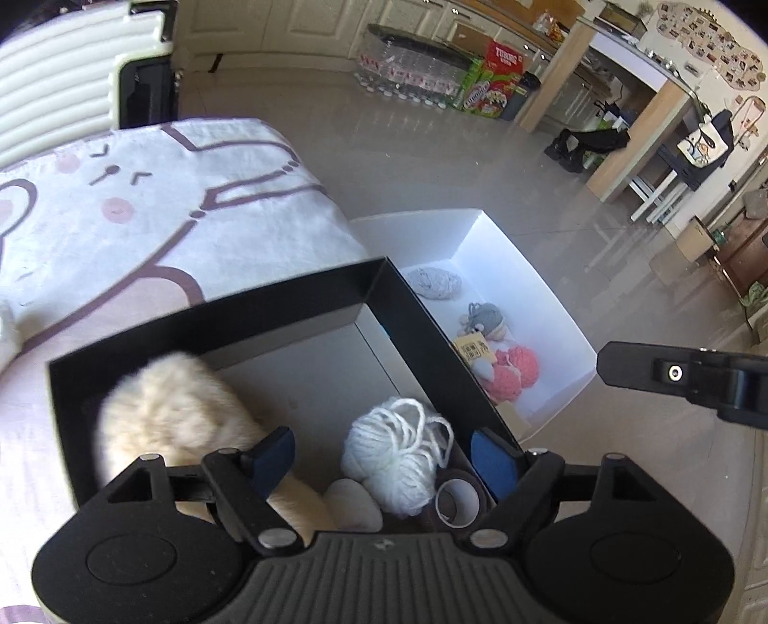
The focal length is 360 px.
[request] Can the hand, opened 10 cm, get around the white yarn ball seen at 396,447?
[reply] Yes
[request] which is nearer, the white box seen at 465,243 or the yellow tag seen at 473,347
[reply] The yellow tag
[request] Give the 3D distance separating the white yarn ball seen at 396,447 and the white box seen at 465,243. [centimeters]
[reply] Approximately 49.3 cm
